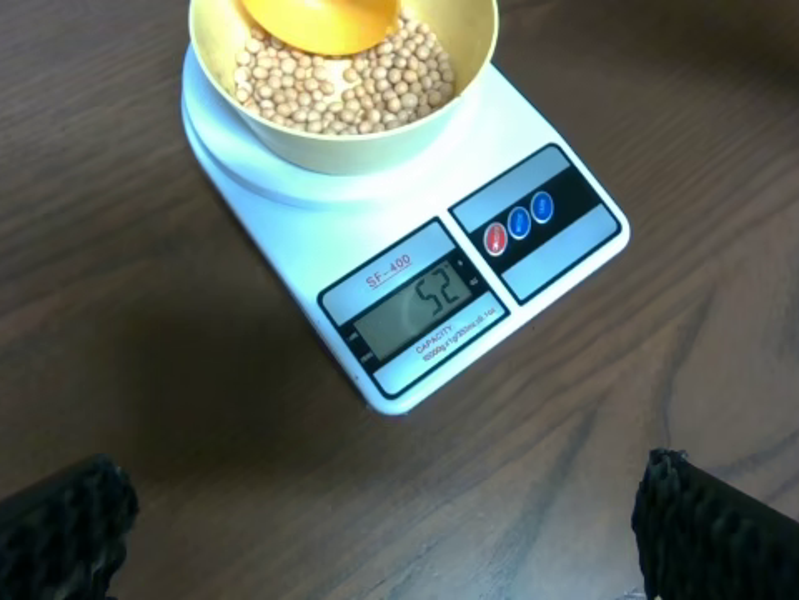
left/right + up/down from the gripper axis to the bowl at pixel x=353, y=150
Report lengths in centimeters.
Left 1.3 centimetres, up 3.1 centimetres.
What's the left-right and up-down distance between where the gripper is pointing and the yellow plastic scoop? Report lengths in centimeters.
Left 2.3 centimetres, up 7.6 centimetres.
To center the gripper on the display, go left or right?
Right.
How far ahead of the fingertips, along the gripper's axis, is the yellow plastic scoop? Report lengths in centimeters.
About 20.0 centimetres.
